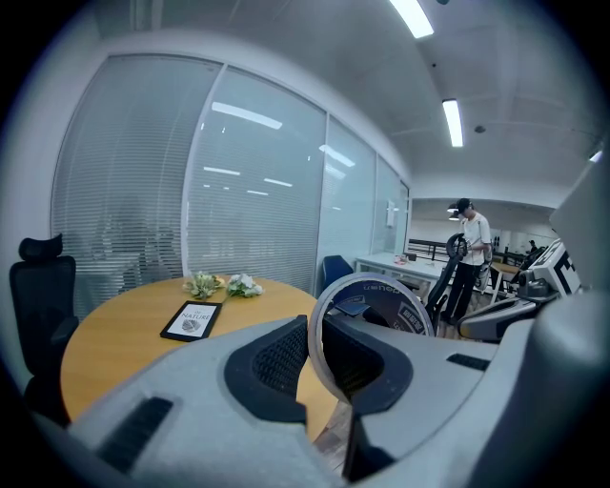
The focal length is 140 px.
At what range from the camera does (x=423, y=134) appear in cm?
221.7

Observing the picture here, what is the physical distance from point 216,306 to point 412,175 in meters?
4.499

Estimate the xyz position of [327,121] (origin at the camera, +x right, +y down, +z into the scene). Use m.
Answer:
(0.199, -1.315, 1.269)

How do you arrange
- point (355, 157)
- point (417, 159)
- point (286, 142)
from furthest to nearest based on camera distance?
point (417, 159)
point (355, 157)
point (286, 142)

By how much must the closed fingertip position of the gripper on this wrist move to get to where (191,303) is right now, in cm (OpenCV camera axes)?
(-47.3, 18.4, 34.2)

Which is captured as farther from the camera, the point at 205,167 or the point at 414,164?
the point at 414,164

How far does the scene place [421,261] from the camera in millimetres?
1706

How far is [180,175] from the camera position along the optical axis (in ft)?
2.167

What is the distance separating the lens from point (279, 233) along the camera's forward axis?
1134mm

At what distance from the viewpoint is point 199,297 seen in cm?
53.1

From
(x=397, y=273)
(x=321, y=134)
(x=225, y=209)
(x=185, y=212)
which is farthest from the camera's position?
(x=397, y=273)

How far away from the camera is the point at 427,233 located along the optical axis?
10.664 ft

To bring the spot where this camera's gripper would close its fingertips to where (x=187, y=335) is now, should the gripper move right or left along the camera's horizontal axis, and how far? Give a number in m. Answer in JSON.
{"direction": "left", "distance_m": 0.363}

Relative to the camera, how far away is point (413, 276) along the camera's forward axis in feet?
4.102

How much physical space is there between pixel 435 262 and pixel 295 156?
2.243 m

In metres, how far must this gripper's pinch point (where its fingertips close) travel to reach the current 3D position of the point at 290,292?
0.670

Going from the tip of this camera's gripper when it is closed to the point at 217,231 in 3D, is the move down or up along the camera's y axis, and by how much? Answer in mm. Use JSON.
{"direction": "up", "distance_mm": 135}

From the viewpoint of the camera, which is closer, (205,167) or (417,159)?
(205,167)

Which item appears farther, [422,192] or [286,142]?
[422,192]

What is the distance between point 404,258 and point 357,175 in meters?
1.203

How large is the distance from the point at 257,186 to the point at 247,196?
0.112 metres

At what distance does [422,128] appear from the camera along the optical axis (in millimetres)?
1798

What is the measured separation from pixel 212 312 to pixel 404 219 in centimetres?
375.1

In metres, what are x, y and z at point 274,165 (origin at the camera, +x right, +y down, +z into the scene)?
(-0.271, -0.609, 1.023)

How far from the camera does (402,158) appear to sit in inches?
103.71

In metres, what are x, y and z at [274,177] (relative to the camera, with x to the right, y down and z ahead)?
(-0.270, -0.511, 1.041)

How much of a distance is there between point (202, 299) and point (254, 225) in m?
0.615
